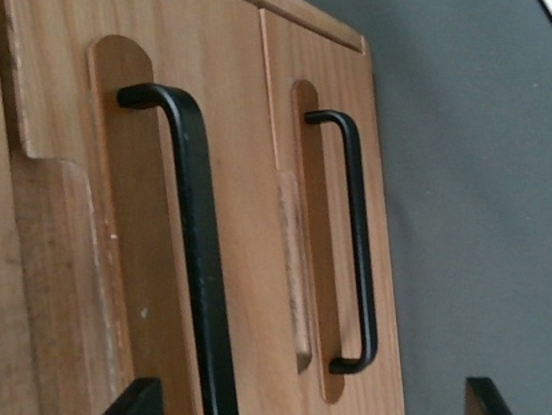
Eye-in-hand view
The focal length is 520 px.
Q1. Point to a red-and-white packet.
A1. I can't spot any red-and-white packet.

